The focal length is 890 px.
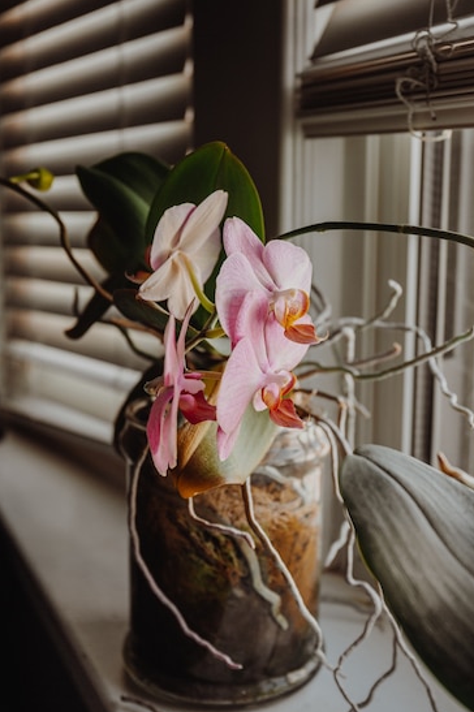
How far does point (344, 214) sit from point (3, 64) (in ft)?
3.04

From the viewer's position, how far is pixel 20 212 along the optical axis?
5.08 feet

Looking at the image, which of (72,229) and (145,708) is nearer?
(145,708)

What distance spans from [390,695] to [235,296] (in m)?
0.43

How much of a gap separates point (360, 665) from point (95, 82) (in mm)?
844

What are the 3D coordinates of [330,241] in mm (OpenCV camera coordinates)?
(91, -111, 868)

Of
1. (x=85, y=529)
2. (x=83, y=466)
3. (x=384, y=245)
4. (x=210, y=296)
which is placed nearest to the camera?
(x=210, y=296)

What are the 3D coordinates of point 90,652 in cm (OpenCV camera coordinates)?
(-14, 28, 84)

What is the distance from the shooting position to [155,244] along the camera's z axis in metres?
0.51

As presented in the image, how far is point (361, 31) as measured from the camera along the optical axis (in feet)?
2.44

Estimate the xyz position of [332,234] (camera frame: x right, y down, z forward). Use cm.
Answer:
(9, -12, 87)

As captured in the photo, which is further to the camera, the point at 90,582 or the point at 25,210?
the point at 25,210

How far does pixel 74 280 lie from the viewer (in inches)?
53.7

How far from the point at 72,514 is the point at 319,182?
0.61m

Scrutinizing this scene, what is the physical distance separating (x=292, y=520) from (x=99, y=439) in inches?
27.4

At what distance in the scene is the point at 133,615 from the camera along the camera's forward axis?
0.76 meters

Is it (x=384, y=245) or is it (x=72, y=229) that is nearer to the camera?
(x=384, y=245)

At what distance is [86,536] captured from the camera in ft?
3.74

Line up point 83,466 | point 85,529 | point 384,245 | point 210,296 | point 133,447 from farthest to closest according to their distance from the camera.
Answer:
1. point 83,466
2. point 85,529
3. point 384,245
4. point 133,447
5. point 210,296

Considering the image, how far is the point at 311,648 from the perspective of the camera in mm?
735

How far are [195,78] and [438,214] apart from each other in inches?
13.2

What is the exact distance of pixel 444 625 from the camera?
43 centimetres

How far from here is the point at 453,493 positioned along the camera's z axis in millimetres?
474
